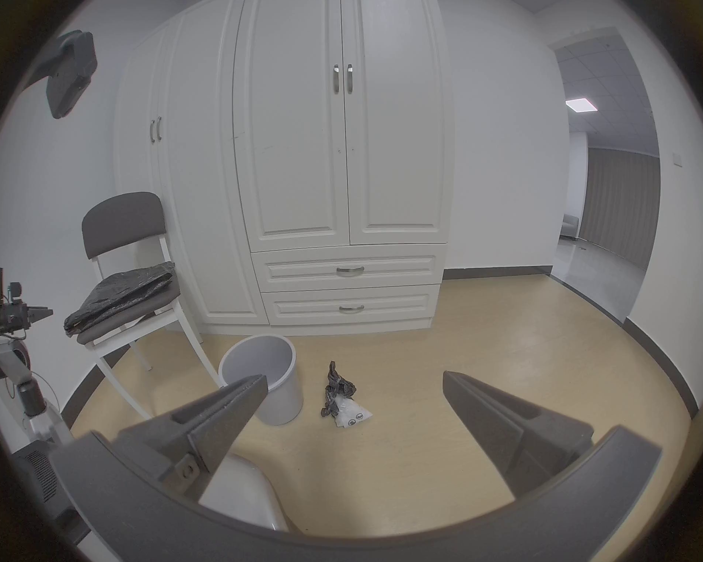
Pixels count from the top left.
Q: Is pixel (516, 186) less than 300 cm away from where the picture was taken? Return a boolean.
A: true
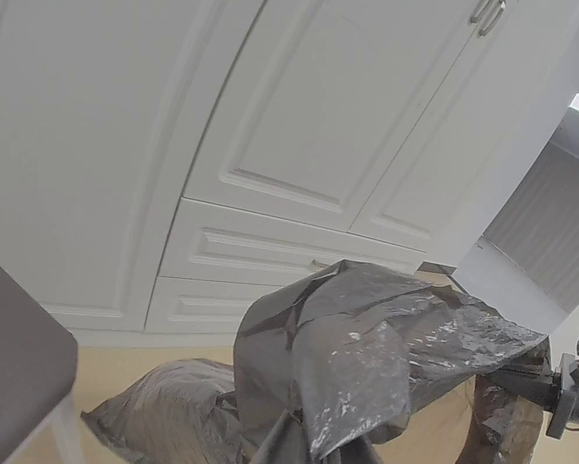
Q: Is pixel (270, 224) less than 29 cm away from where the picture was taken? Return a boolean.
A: false
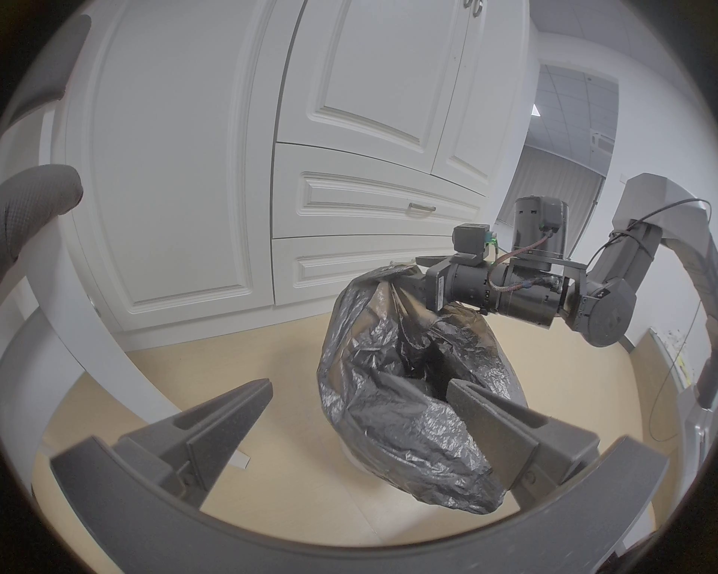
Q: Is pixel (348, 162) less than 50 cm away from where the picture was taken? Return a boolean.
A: true
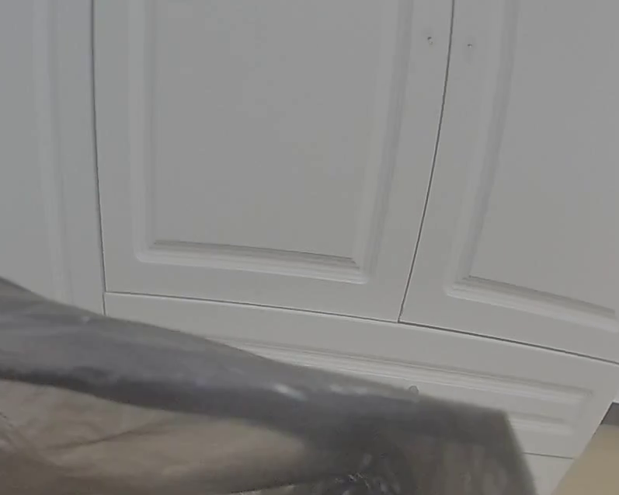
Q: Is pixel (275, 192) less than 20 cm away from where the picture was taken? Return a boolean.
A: false
